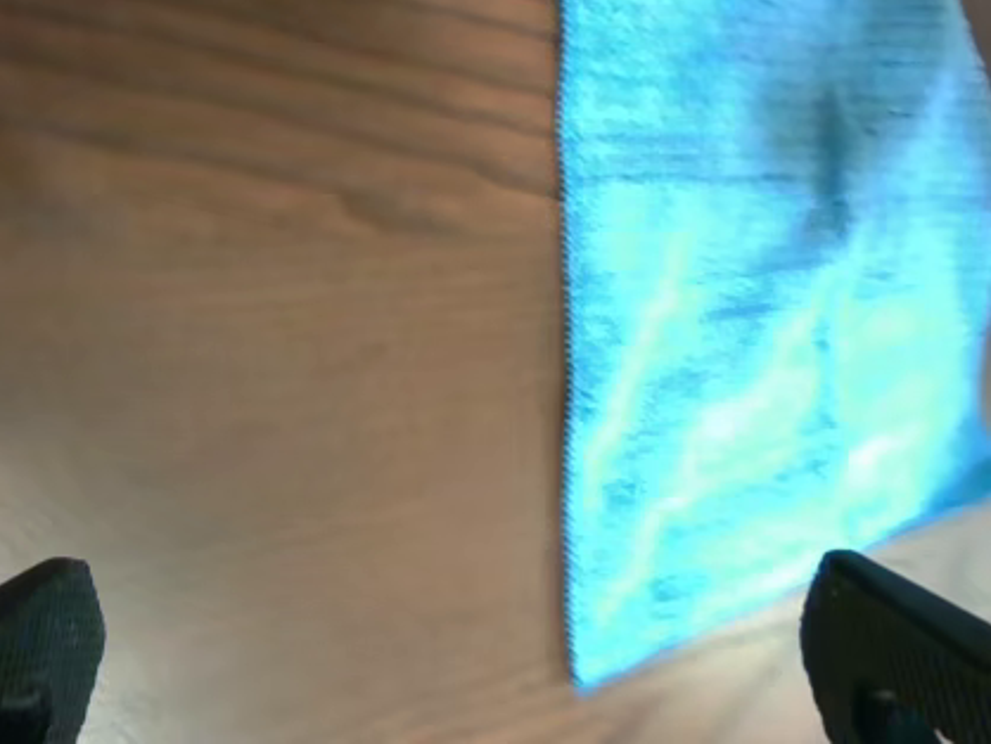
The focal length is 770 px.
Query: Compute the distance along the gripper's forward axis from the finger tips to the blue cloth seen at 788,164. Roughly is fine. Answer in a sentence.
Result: Along the tool axis, the blue cloth sits beyond the tool tip by 226 millimeters.
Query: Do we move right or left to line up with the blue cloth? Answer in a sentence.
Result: From the hand's current position, the blue cloth is to the right.
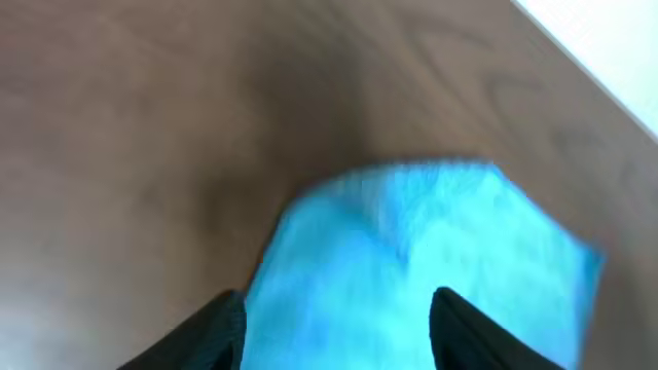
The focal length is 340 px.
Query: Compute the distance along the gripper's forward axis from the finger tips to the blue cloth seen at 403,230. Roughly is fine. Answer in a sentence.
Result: Along the tool axis, the blue cloth sits beyond the tool tip by 112 millimeters.
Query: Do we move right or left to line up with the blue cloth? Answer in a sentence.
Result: From the hand's current position, the blue cloth is to the right.
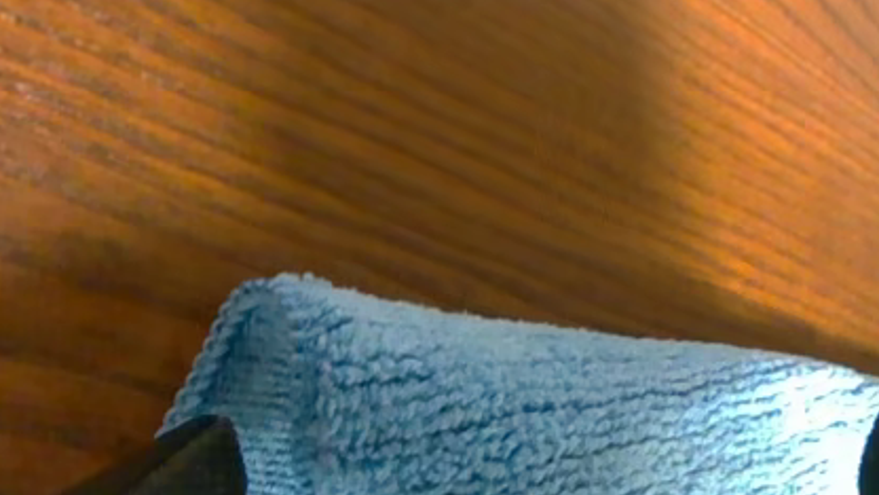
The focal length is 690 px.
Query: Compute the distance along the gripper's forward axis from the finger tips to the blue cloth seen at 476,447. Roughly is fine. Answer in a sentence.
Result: Along the tool axis, the blue cloth sits beyond the tool tip by 7 millimeters.
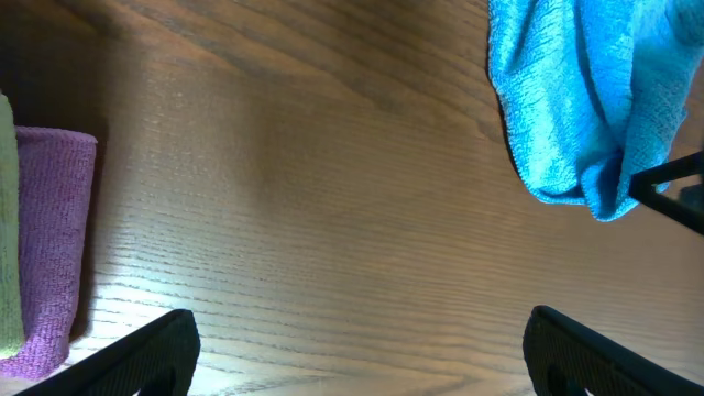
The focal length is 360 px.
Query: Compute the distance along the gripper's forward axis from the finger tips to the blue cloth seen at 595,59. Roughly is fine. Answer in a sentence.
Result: Along the tool axis, the blue cloth seen at 595,59 sits beyond the tool tip by 216 millimeters.
